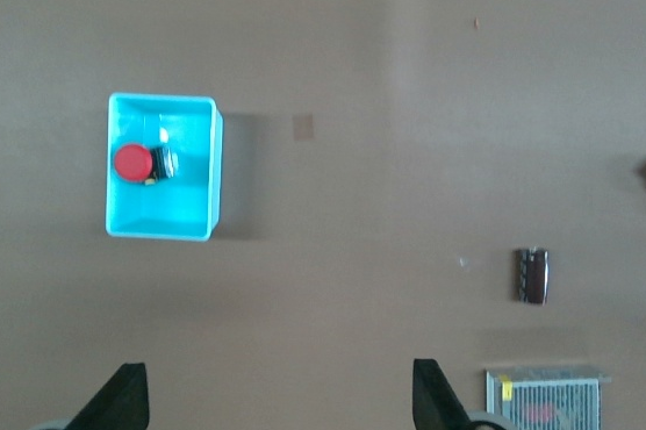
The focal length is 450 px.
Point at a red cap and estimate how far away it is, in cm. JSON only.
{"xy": [134, 158], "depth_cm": 44.5}
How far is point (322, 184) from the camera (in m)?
0.528
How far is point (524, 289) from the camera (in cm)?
51.5
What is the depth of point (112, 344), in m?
0.541
